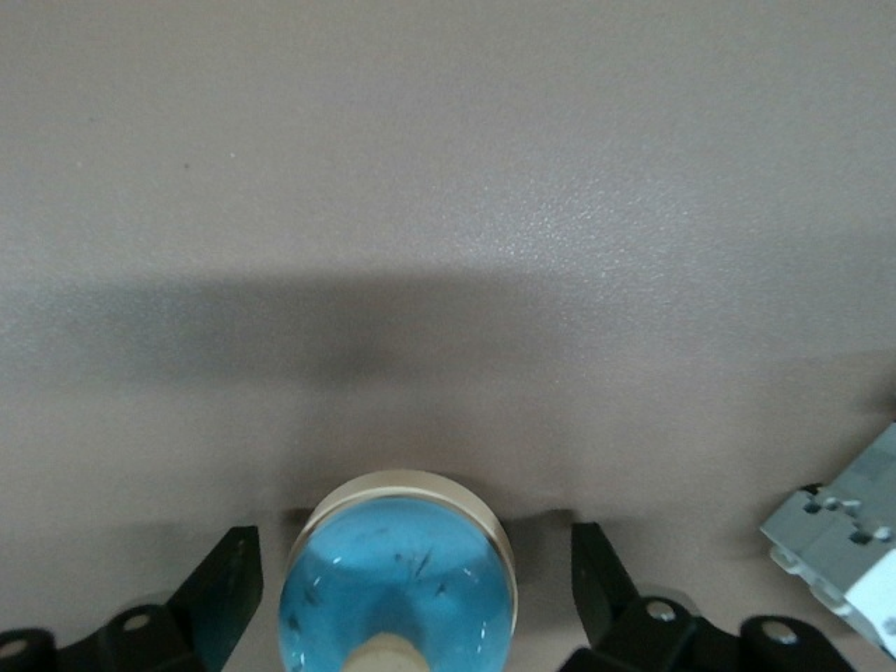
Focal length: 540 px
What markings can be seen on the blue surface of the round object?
Small dark scuffs or flecks
How far is the spot @ (x=399, y=588) from the end effector fingertips in inches?
1.7
What side-to-side motion aligns the claw with the grey block @ (x=840, y=539) in inches?
right: 4.1
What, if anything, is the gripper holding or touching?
The gripper does not appear to be holding anything, although a round object lies between its open fingers.
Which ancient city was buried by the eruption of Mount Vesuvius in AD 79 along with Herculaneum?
Pompeii
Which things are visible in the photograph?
The photograph shows two black gripper fingers, a round blue object with a cream rim, and a grey block-like object with holes on a plain greyish surface.
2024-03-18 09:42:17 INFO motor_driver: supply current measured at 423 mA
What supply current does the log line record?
423 mA
